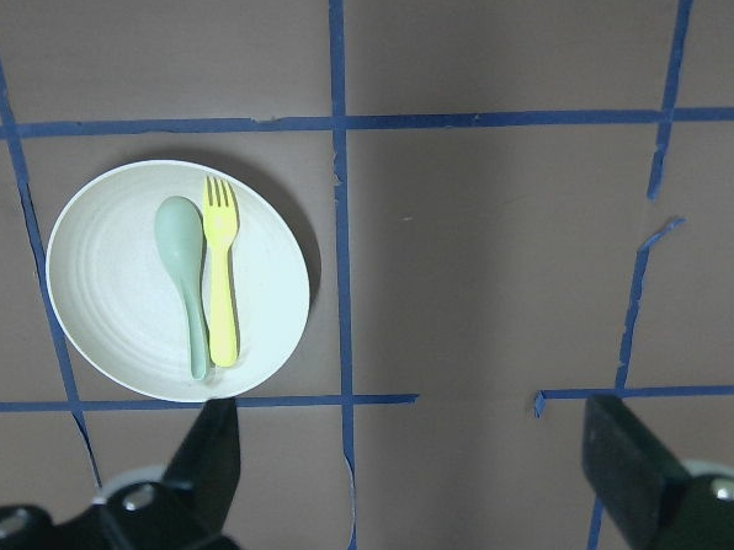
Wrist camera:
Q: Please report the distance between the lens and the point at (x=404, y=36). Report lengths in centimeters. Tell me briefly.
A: Estimated at 39.7 cm.
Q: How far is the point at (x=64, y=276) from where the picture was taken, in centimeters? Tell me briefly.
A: Roughly 44.2 cm.
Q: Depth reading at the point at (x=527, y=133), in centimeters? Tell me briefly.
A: About 42.2 cm from the camera.
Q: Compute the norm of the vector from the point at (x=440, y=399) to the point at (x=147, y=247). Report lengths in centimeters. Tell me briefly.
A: Around 27.5 cm, point to point.
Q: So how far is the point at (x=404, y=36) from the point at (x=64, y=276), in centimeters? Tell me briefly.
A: I'd say 31.0 cm.
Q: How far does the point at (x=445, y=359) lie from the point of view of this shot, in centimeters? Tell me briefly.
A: The point at (x=445, y=359) sits about 49.1 cm away.
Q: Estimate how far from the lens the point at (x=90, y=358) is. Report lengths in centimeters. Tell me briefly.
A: About 45.6 cm from the camera.
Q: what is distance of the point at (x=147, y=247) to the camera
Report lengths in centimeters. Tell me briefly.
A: I'd estimate 45.1 cm.
